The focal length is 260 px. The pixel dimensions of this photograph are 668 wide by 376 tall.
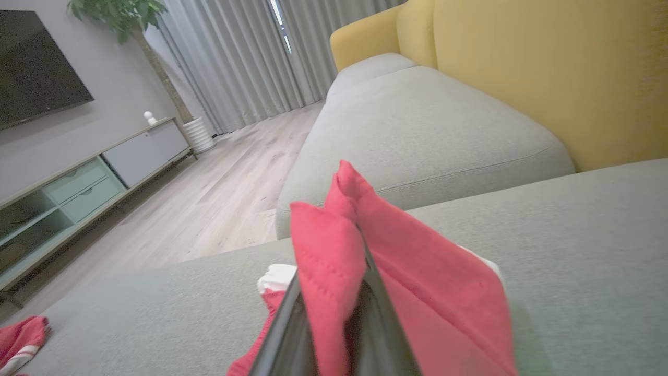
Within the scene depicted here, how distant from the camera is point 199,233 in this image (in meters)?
1.32

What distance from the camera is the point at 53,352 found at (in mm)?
304

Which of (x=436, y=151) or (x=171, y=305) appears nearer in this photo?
(x=171, y=305)

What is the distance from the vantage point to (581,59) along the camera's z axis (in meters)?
0.38

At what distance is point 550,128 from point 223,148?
9.737 ft

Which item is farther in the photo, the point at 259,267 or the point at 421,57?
the point at 421,57

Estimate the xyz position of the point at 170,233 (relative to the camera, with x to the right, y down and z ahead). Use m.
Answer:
(-0.924, 0.137, 1.444)

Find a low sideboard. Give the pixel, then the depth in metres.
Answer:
(79, 178), 1.692 metres

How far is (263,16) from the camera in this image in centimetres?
292.8

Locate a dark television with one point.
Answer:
[36, 68]

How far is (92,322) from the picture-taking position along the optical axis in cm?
33.6

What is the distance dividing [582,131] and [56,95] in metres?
2.97

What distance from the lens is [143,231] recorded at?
1.61 metres

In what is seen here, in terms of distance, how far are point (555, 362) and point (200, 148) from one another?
11.270 ft

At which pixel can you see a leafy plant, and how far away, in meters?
(120, 15), 2.315 meters

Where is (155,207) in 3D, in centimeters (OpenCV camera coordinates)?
(-136.3, -1.1, 193.7)

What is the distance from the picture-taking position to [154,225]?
64.15 inches

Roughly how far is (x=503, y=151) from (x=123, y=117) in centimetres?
315.5

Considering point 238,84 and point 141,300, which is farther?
point 238,84

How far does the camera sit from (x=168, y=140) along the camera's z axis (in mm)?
2480
